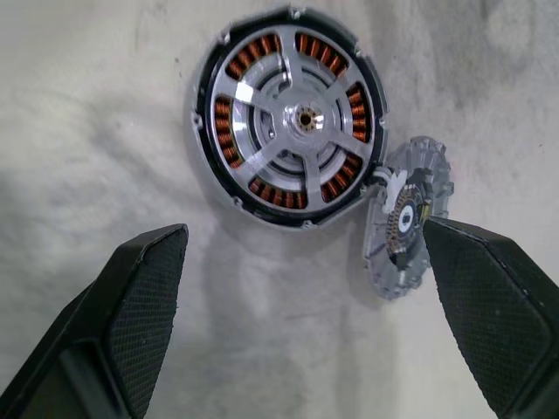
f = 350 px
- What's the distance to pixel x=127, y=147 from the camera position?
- Pixel x=127, y=147 sits about 5.6 inches away.
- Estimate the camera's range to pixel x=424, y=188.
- Roughly 7.5 inches from the viewpoint.
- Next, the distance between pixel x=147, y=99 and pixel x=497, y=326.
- Approximately 5.6 inches.
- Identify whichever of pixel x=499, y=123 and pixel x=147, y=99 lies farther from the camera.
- My answer is pixel x=499, y=123.
